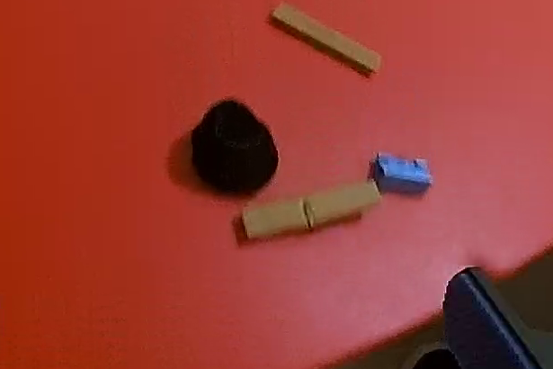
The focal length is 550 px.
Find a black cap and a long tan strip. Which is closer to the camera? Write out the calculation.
Black cap: pixel (234, 145), depth ≈ 21.8 cm
Long tan strip: pixel (325, 39), depth ≈ 27.4 cm
Depths: 21.8 < 27.4
Answer: black cap
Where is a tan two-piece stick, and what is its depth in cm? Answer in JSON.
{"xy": [309, 209], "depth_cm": 22.2}
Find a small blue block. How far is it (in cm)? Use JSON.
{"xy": [400, 175], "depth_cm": 23.6}
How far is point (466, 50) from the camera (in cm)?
29.7
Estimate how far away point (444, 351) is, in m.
0.64
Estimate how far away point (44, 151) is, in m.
0.22
